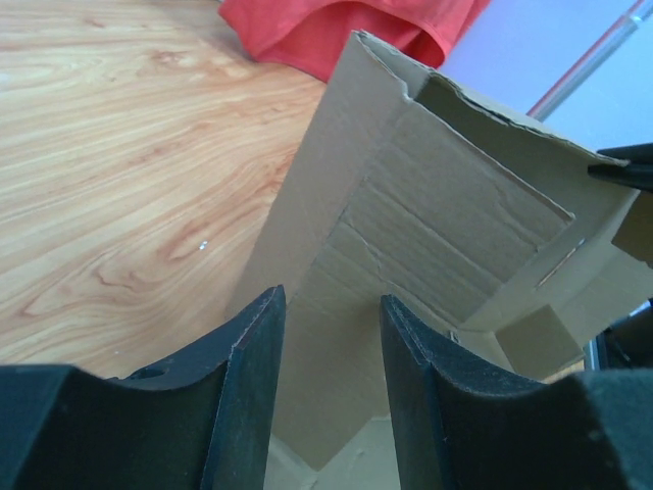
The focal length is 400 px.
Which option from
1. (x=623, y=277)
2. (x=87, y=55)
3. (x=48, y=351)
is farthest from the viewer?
(x=87, y=55)

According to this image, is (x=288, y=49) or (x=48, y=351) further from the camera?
(x=288, y=49)

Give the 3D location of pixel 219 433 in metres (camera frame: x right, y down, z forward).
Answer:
(-0.020, 0.032, 0.069)

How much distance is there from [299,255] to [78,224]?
0.550ft

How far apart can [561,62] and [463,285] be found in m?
0.644

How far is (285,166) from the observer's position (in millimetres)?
396

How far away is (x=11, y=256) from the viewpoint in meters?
0.216

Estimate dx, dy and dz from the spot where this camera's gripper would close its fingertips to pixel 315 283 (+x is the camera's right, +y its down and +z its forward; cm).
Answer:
(-0.6, -0.5, 0.5)

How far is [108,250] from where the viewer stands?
9.72 inches

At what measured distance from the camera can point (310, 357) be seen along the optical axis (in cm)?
17.2

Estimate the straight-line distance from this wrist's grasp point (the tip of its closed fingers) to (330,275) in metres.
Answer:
0.009

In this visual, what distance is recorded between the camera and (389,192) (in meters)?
0.132

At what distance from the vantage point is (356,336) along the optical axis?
161 millimetres

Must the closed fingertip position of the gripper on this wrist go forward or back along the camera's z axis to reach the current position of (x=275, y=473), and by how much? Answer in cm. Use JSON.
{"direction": "forward", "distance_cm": 5.6}

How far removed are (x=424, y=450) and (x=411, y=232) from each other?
7.6 centimetres

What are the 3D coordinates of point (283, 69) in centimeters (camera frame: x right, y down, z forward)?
(-6.8, -24.4, 54.3)

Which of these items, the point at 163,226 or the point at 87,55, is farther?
the point at 87,55

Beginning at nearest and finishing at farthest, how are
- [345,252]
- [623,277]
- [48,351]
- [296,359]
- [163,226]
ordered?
[345,252] < [296,359] < [48,351] < [163,226] < [623,277]

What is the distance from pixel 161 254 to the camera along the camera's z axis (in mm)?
263

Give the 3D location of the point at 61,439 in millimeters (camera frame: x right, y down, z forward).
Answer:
(-24, 17, 35)

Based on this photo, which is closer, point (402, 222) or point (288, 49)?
point (402, 222)

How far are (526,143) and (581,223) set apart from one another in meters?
0.121

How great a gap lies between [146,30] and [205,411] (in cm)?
49.8

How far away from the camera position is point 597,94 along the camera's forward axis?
61.0 centimetres

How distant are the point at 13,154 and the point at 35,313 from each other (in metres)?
0.123

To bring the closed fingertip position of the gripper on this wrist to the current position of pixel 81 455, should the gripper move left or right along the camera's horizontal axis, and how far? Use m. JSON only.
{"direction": "left", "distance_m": 0.023}

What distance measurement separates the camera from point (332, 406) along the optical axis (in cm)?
18.3
